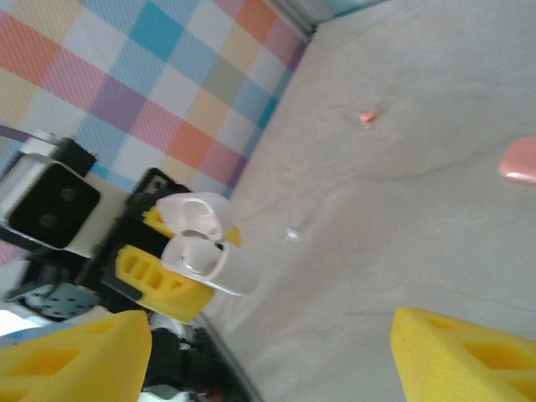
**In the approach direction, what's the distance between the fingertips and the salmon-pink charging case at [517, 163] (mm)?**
239 mm

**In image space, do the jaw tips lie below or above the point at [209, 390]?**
above

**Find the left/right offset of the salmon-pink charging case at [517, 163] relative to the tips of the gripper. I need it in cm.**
right: 24.8 cm

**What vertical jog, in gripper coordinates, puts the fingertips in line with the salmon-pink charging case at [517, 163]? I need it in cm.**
down: 3.6 cm

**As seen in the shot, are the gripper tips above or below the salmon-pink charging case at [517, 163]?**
below

